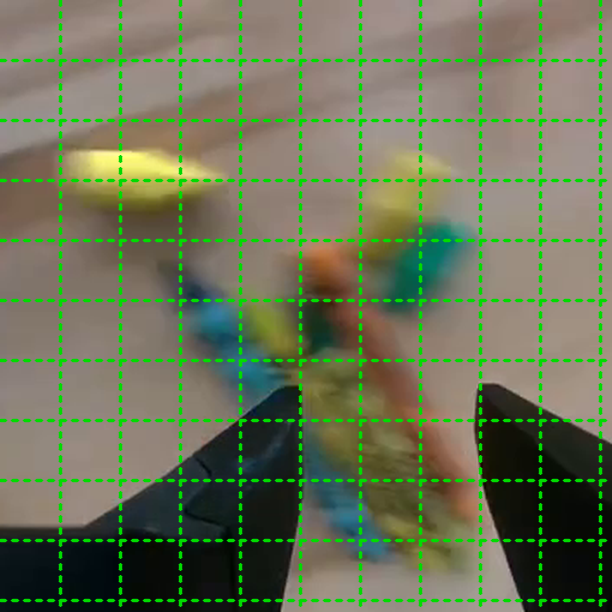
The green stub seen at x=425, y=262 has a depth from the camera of 0.13 metres.
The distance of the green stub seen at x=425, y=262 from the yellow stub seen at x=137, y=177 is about 0.06 metres.
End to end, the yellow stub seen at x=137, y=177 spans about 0.03 metres.
